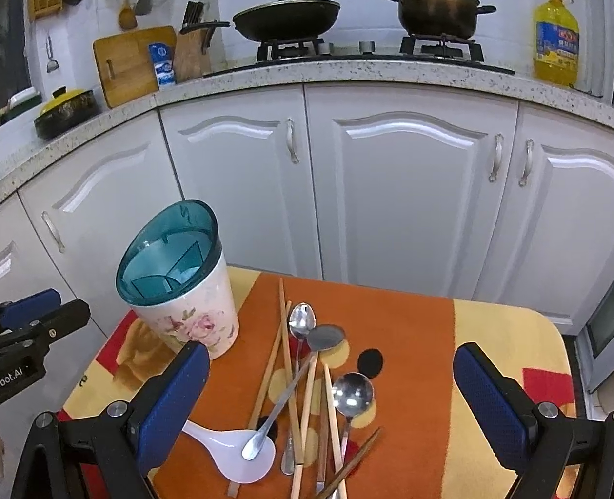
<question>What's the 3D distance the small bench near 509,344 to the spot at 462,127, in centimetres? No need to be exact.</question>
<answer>43</answer>
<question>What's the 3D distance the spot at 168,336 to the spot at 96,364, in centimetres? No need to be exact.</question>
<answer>17</answer>
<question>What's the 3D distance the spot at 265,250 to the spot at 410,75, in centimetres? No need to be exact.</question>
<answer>65</answer>
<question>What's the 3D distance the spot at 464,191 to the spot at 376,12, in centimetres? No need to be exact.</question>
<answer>78</answer>
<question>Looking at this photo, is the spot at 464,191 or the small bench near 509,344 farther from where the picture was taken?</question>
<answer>spot at 464,191</answer>
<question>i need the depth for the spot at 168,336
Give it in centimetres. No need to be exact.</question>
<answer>27</answer>
